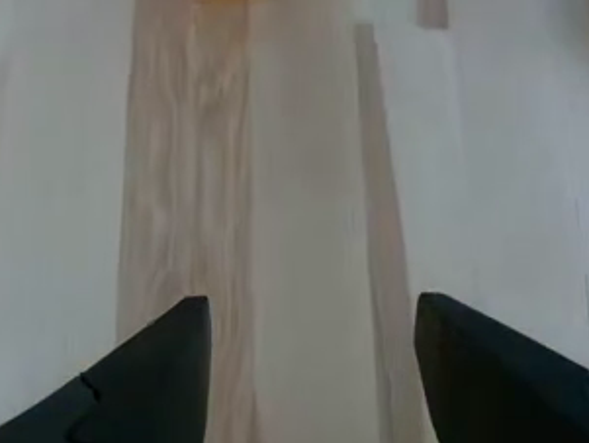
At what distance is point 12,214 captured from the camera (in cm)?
21.0

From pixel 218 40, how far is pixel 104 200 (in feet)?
0.26

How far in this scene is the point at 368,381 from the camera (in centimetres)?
22.5

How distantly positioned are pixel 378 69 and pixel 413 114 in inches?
0.93

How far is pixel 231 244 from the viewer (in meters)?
0.23

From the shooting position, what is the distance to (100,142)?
0.23 meters

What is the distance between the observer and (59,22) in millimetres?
234

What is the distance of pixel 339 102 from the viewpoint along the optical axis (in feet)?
0.83

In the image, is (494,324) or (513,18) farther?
(513,18)

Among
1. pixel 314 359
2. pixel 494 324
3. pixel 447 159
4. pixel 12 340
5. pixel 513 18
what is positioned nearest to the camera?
pixel 494 324

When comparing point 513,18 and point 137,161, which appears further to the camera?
point 513,18

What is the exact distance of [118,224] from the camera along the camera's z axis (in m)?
0.22

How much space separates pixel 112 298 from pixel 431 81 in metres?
0.16

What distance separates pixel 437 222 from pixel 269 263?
2.73 inches

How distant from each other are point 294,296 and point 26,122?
0.11 meters

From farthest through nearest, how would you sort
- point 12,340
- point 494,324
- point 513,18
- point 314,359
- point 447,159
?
point 513,18, point 447,159, point 314,359, point 12,340, point 494,324

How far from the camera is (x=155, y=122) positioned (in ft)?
0.76

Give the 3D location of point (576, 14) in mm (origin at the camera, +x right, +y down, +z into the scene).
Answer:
(129, -95, 297)

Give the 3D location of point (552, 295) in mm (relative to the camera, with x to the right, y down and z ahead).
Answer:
(100, 28, 253)

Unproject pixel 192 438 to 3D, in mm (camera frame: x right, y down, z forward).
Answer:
(-14, 30, 88)

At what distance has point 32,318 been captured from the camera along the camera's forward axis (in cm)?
20.3

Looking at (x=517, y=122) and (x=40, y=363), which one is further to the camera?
(x=517, y=122)
